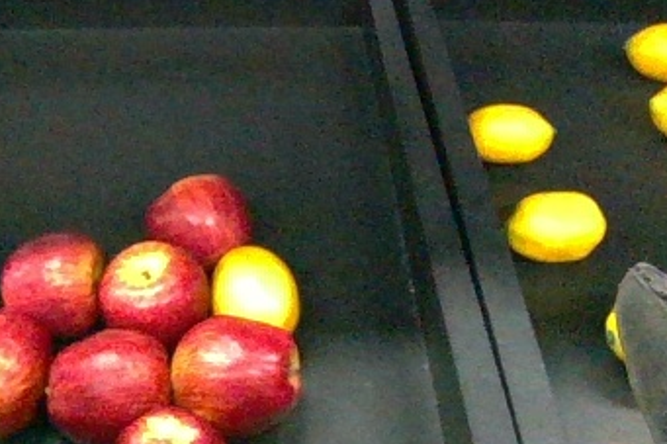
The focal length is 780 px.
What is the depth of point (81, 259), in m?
0.58
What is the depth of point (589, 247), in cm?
63.2
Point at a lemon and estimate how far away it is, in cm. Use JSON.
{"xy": [556, 225], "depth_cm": 63.0}
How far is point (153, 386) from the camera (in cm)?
49.0
